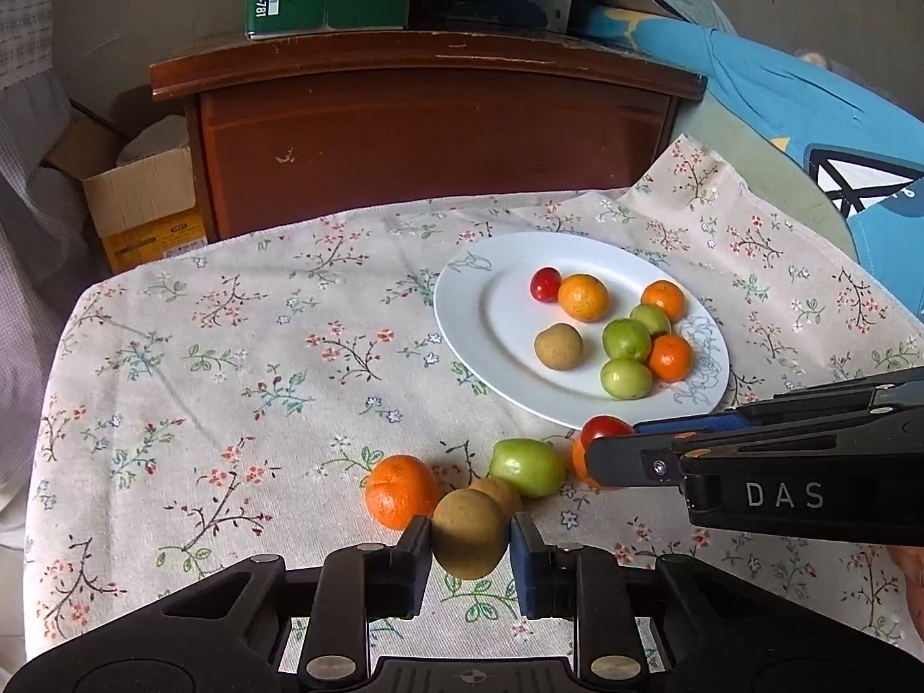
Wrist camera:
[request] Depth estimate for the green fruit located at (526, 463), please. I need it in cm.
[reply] It's about 21.8 cm away.
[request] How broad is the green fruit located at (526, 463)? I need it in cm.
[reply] Approximately 3.4 cm.
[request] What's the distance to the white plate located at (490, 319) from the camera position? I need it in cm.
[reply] 30.6 cm or so.
